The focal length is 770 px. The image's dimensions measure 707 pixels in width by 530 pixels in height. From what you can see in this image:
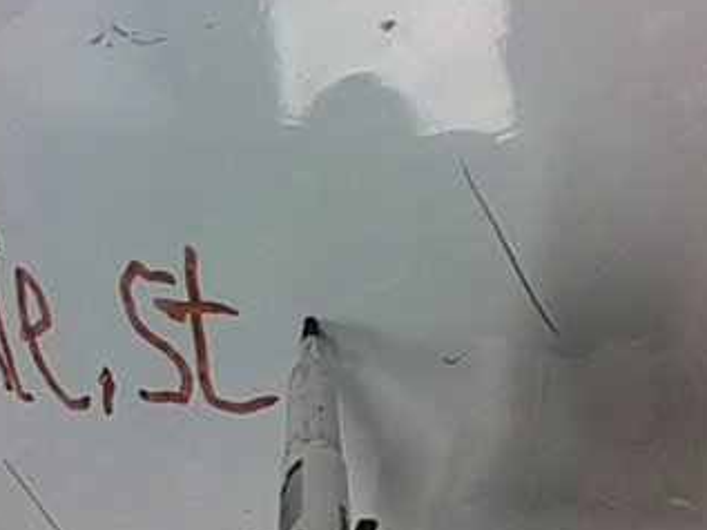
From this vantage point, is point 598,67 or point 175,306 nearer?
point 598,67

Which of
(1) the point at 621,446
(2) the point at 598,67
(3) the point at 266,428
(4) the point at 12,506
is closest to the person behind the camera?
(2) the point at 598,67

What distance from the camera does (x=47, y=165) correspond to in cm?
14.8

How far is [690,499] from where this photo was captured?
0.14m

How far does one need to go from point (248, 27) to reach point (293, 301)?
5.1cm

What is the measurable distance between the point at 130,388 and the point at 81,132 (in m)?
0.06

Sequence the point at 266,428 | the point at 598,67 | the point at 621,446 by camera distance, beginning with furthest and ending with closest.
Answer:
the point at 266,428, the point at 621,446, the point at 598,67

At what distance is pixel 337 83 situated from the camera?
0.13 m

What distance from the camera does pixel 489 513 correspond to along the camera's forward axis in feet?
0.49

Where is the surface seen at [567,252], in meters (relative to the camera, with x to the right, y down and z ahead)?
(0.036, -0.002, 0.126)

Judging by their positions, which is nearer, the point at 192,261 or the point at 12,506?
the point at 192,261

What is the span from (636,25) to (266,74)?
6.2 cm

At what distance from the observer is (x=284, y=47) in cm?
12.6

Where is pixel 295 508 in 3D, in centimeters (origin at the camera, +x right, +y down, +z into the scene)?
(-0.8, 3.4, 10.3)

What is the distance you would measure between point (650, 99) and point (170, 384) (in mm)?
109

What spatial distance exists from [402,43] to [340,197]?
0.03 meters

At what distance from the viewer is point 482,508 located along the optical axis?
0.487 feet

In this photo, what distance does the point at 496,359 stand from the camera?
13.6 centimetres

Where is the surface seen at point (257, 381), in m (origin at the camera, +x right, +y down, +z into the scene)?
(-0.019, 0.024, 0.152)

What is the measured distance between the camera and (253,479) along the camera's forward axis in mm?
162

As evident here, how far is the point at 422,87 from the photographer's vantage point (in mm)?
122

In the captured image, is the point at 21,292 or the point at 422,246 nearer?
the point at 422,246

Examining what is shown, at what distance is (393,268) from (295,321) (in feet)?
0.07
